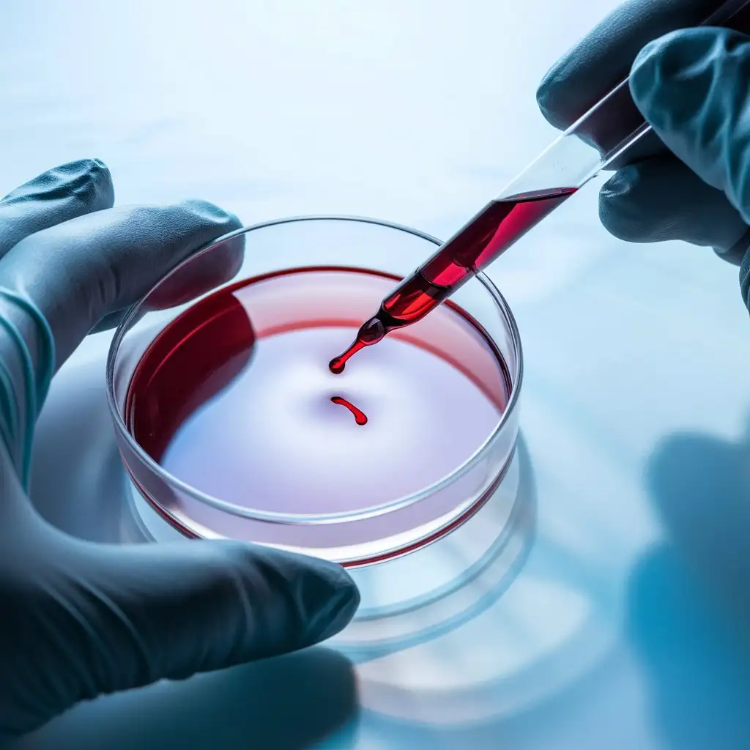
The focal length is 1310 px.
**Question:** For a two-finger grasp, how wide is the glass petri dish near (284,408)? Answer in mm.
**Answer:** ~90 mm

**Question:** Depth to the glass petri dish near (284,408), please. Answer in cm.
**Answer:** ~29.2 cm

